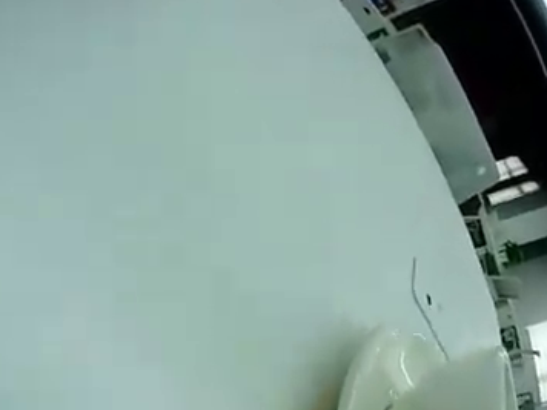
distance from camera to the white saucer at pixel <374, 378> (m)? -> 0.118 m
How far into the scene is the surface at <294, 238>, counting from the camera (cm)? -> 14.6 cm
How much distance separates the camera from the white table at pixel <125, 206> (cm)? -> 9.0 cm
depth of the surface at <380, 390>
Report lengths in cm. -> 11.7 cm
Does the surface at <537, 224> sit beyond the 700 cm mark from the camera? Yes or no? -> no
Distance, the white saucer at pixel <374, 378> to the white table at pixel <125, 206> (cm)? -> 11.7 cm
